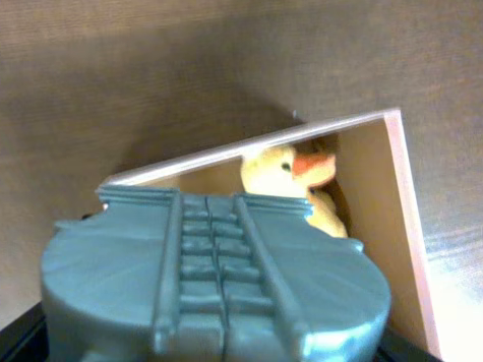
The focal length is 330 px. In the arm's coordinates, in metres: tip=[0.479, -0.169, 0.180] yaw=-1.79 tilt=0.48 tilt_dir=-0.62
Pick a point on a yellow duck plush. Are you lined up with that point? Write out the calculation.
Yellow duck plush: pixel (283, 173)
Spot straight below the gripper: (151, 214)
Gap right in the image ~ 0.093 m
Gap up in the image ~ 0.036 m
Image right, in the arm's axes = (cos(yaw), sin(yaw)) = (cos(-1.79), sin(-1.79)) = (-0.217, -0.976)
Image up, in the arm's axes = (-sin(yaw), cos(yaw)) = (0.976, -0.217)
Move = gap right * image right + gap up * image up = 0.093 * (-0.217, -0.976) + 0.036 * (0.976, -0.217) = (0.015, -0.099) m
Target = tip + move = (0.479, -0.169) + (0.015, -0.099) = (0.494, -0.268) m
Length of the move = sqrt(0.015**2 + (-0.099)**2) = 0.100 m
Lined up (within 0.02 m)? 0.100 >= 0.02, so no
